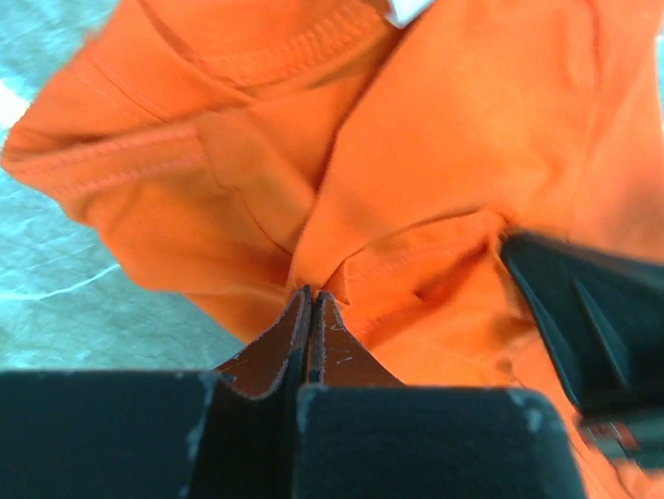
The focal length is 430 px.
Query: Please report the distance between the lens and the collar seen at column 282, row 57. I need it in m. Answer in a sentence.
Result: The distance between the camera and the collar seen at column 282, row 57 comes out to 0.151 metres.
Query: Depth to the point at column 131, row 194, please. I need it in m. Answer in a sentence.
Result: In camera coordinates, the point at column 131, row 194 has a depth of 0.150 metres.
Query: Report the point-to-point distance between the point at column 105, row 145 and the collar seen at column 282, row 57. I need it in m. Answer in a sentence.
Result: The direct distance between the point at column 105, row 145 and the collar seen at column 282, row 57 works out to 0.068 metres.
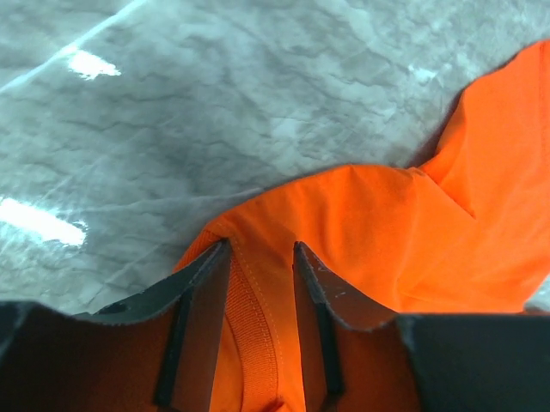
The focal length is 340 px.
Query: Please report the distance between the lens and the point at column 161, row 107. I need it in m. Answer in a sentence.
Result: The distance between the camera and the point at column 161, row 107 comes out to 0.128 metres.
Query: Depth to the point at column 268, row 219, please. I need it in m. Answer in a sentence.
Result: In camera coordinates, the point at column 268, row 219 has a depth of 0.152 metres.
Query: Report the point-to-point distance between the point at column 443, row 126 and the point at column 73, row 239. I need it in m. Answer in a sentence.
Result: The direct distance between the point at column 443, row 126 and the point at column 73, row 239 works out to 0.184 metres.
